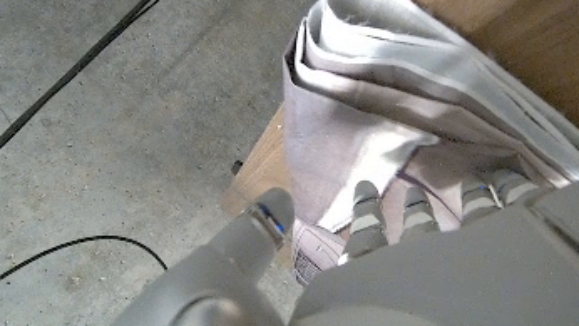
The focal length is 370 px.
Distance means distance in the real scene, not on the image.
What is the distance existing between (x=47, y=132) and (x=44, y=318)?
0.339 meters

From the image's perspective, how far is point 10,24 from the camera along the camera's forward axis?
93.0 cm

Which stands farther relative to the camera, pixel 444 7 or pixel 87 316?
pixel 87 316

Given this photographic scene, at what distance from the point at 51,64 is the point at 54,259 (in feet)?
1.280

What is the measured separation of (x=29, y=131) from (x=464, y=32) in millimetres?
951

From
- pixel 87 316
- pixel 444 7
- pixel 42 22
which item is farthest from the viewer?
pixel 42 22

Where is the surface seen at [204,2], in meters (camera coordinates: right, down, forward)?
(-0.213, -0.391, 1.014)

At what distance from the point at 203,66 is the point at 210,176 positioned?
26.0cm

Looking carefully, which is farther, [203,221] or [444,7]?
[203,221]

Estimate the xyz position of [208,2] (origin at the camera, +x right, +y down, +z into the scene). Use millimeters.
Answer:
(-205, -392, 1016)

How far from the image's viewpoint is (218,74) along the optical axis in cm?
98.3

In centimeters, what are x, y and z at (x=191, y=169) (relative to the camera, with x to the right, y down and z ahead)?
(-21.8, 1.1, 92.7)

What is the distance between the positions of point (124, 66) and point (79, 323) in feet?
1.670

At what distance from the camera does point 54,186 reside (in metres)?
0.867

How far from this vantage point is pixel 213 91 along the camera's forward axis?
3.192ft

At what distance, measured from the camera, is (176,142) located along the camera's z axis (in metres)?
0.932

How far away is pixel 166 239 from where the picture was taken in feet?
2.910

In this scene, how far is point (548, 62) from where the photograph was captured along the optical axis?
12.5cm

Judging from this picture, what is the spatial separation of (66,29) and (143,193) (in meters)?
0.394

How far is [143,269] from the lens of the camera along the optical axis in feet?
2.842

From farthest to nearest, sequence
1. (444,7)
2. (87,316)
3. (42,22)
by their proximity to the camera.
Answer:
(42,22)
(87,316)
(444,7)

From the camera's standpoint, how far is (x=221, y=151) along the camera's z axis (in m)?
0.949
